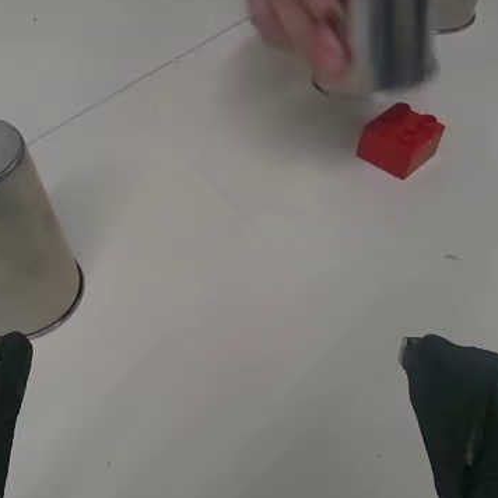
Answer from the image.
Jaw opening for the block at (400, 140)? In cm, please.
3.8cm

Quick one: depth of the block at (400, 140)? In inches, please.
11.2in

